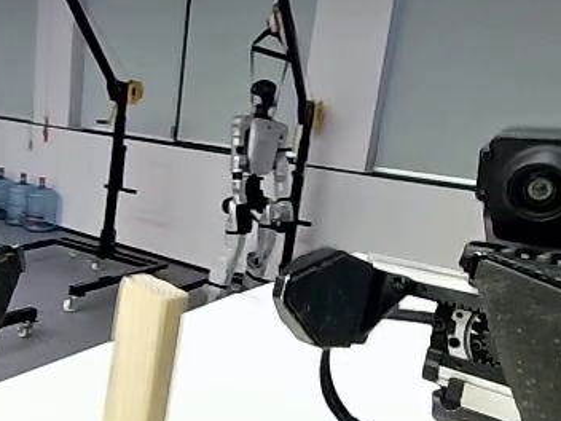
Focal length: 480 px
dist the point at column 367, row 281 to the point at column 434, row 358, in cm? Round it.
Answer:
4 centimetres
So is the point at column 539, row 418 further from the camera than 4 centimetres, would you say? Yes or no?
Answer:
Yes
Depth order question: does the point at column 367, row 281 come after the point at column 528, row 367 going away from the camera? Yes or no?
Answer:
Yes
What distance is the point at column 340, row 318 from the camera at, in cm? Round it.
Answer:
17 centimetres
